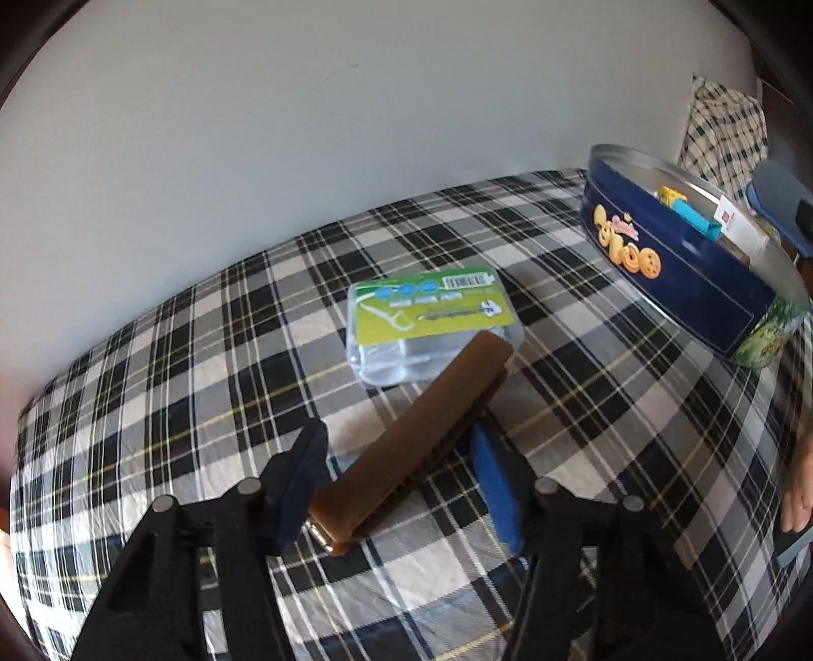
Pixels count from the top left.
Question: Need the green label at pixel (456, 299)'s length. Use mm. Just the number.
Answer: 70

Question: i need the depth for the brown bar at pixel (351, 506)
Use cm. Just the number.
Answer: 8.9

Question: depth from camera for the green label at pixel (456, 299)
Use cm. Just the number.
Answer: 14.0

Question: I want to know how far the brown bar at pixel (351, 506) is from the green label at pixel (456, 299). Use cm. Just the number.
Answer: 9.8

